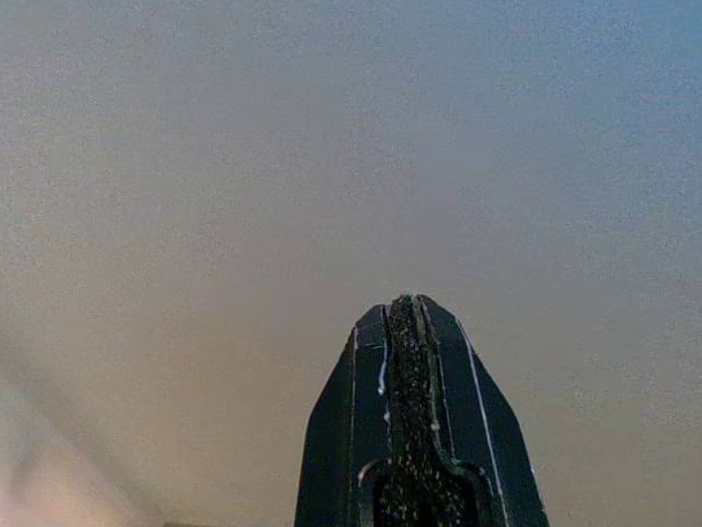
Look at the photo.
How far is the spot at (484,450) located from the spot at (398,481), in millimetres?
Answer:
I get 13 mm.
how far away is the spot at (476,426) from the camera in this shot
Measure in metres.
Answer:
Its depth is about 0.069 m.
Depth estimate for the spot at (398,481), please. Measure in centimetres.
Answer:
6.4 cm, roughly.
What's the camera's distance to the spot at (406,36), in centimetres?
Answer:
20.5 cm.
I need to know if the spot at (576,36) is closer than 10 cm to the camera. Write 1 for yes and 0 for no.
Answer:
0
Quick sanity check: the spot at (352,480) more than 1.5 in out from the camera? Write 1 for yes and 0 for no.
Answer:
1
